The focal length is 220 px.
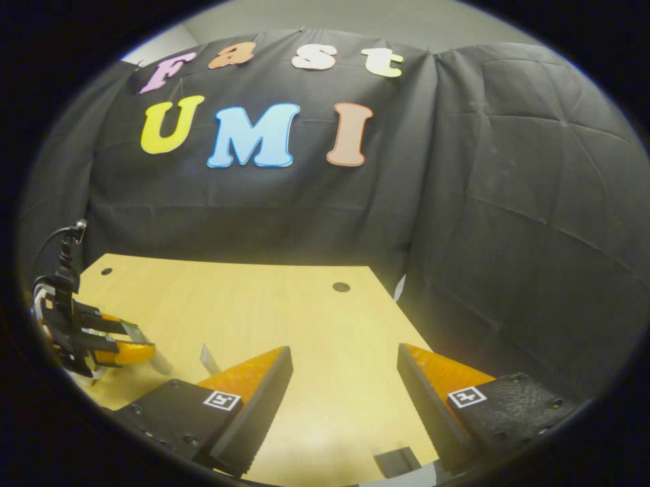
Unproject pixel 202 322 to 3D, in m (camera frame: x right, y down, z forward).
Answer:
(-0.287, 0.202, 0.411)

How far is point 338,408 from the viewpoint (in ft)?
0.834

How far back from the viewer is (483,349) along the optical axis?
0.651 meters

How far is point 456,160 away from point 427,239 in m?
0.484

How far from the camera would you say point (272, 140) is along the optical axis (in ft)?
2.708

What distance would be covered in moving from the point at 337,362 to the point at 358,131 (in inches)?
39.93

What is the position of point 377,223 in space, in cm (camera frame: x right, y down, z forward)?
(25.2, -11.0, 102.3)

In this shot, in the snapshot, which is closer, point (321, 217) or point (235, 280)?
point (235, 280)

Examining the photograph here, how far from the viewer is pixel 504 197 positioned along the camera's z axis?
647 mm

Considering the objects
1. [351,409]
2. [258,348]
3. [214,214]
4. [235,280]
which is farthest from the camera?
[214,214]

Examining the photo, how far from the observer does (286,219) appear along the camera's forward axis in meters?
0.920

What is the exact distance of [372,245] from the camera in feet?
3.442

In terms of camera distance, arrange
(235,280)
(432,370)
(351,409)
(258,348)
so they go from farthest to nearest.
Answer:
(235,280) > (258,348) > (351,409) > (432,370)

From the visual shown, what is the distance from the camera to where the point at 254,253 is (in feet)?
3.031

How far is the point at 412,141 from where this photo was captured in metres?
0.954

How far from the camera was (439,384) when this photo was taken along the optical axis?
0.080m

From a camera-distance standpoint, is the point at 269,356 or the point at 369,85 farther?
the point at 369,85

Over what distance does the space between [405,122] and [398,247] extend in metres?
0.771

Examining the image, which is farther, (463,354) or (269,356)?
(463,354)

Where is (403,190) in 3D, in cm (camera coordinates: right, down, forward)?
(38.6, -30.5, 100.7)

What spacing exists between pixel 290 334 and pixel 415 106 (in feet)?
4.303

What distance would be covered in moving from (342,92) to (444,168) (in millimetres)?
674

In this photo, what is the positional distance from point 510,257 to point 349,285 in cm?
65.6
